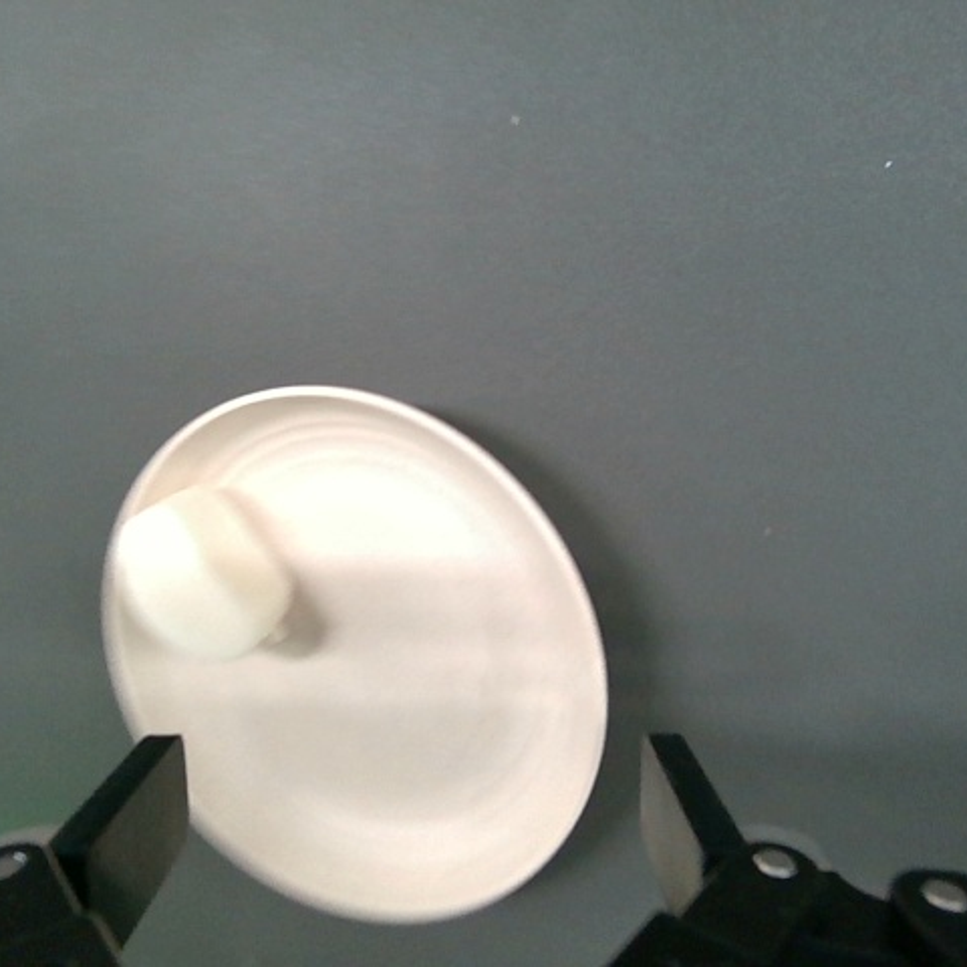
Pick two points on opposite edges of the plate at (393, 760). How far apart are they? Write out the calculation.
True size ≈ 19.3 cm
Edges: (201, 418), (514, 887)
Size in pixels = sqrt((514 - 201)^2 + (887 - 418)^2) = 564 px
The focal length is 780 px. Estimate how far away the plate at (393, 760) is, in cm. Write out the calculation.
Distance from the camera = focal length * true size / size in pixels = 780 * 19.3 / 564 = 26.7 cm
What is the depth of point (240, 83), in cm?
27.5
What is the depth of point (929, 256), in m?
0.217
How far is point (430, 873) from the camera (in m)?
0.282
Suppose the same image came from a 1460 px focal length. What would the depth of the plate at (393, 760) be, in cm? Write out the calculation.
Distance from the camera = focal length * true size / size in pixels = 1460 * 19.3 / 564 = 50.0 cm
